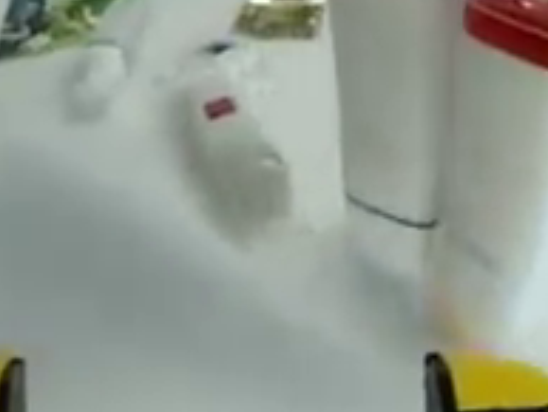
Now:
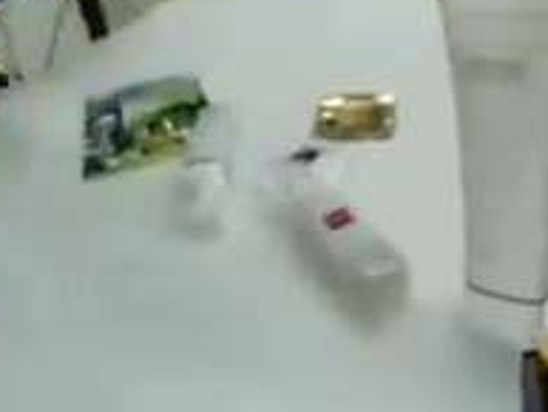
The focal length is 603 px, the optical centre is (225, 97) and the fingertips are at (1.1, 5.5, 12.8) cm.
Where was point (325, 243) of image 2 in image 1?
[202, 133]
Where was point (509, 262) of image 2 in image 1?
[395, 172]
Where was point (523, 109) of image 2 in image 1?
out of view
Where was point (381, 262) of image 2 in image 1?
[258, 160]
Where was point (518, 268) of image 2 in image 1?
[405, 180]
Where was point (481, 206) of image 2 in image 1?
[360, 90]
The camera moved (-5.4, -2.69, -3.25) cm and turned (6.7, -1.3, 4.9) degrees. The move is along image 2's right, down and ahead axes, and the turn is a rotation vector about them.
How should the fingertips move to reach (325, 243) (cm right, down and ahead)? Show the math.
In image 1: (202, 133)
Lens distortion: small
With the camera's turn undone = (202, 133) rotated by (-6.7, 1.3, -4.9) degrees = (222, 206)
Parallax in x = 222 − 325 = -103 px
Pixels from centre = 222 − 225 = -3 px
Depth = (focal length × move right − pixels from centre × move ahead) / parallax = (603 × (-5.4) − (-3) × (-3.25)) / (-103) = (-3256.2 − 9.75) / (-103) = -3265.95 / (-103) = 31.7 cm
Right of the camera ≈ 5.4 cm
Down from the camera ≈ 7.9 cm
Offset = (right, down, depth) − fingertips = (5.4, 7.9, 31.7) − (1.1, 5.5, 12.8) = (4.3, 2.4, 18.9) cm
Is that point where the fingertips would close? no
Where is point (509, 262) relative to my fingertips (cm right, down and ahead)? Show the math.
In image 1: (395, 172)
Lens distortion: too large to triangulate
Depth by eye ≈ 22.4 cm
Right of the camera ≈ 11.8 cm
Down from the camera ≈ 6.9 cm
Offset = (right, down, depth) − fingertips = (11.8, 6.9, 22.4) − (1.1, 5.5, 12.8) = (10.7, 1.4, 9.6) cm
Is that point where the fingertips would close? no
